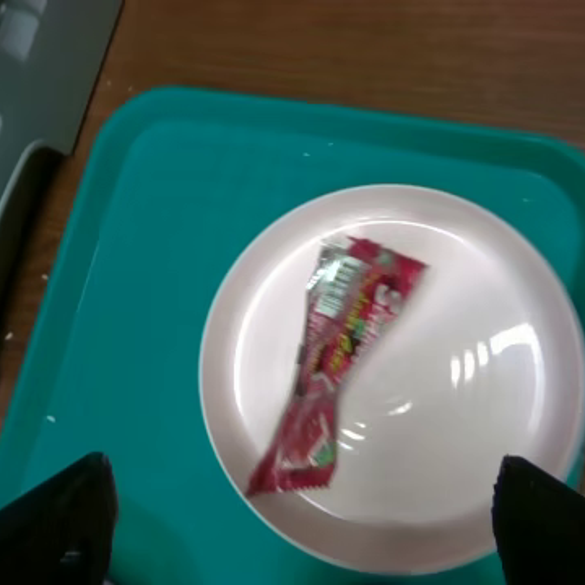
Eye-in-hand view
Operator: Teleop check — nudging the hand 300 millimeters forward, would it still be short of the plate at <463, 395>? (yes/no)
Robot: No.
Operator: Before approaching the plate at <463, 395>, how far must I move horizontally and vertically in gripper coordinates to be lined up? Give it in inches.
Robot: Right: 3 inches / down: 3 inches.
